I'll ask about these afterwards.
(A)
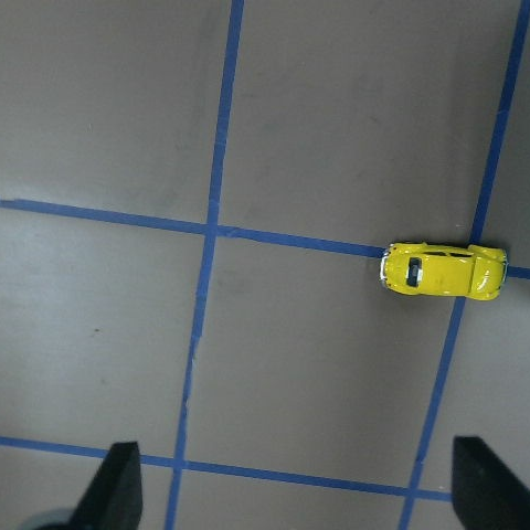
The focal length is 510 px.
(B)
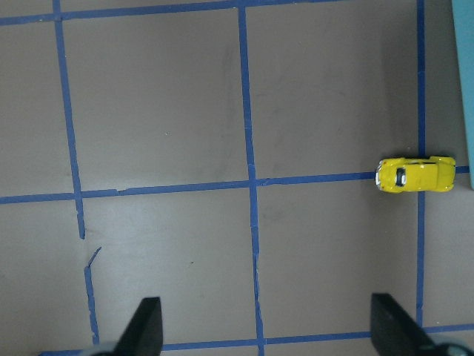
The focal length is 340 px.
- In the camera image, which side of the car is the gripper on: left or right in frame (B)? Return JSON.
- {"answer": "left"}
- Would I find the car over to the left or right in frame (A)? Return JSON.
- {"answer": "right"}
